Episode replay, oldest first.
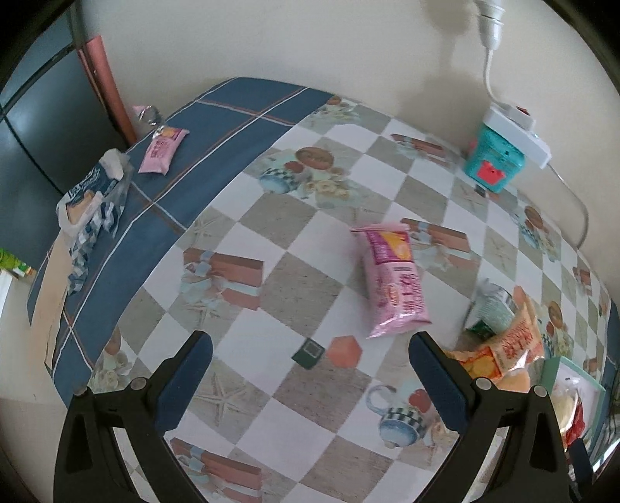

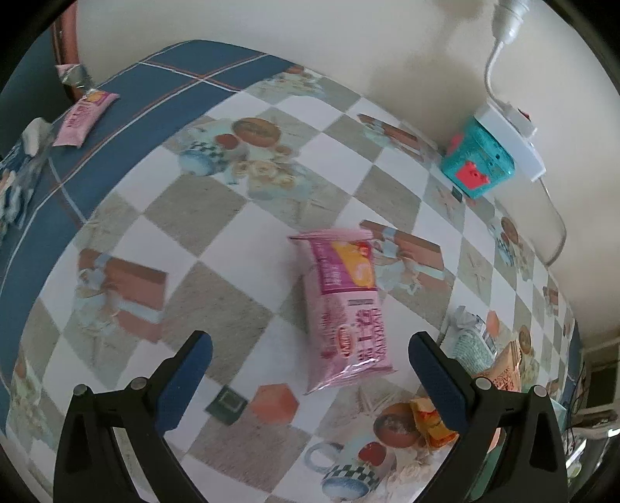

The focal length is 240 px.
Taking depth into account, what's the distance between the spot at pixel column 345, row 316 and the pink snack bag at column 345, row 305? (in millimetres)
6 millimetres
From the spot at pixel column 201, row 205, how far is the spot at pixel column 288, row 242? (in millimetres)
75 millimetres
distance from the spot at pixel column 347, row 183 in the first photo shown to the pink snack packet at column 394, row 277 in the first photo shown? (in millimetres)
141 millimetres
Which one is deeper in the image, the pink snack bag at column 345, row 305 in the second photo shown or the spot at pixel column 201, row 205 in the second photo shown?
the spot at pixel column 201, row 205 in the second photo shown
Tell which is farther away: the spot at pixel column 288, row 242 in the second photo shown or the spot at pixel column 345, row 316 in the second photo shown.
the spot at pixel column 288, row 242 in the second photo shown
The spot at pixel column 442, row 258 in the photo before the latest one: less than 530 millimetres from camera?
yes
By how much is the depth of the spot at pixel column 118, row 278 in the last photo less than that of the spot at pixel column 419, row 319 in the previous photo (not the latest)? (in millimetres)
47 millimetres
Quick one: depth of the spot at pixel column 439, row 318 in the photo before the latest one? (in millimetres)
210 millimetres
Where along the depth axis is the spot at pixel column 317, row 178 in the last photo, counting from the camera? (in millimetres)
204 millimetres
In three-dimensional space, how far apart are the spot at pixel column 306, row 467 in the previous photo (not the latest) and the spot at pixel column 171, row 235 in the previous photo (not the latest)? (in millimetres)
281 millimetres
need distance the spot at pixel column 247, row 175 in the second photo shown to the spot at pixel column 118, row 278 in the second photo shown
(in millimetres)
133 millimetres
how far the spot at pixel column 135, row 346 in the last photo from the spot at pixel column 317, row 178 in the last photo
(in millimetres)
199 millimetres
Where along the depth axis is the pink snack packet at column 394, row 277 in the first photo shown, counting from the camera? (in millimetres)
188 millimetres
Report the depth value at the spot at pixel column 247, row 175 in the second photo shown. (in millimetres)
187 millimetres
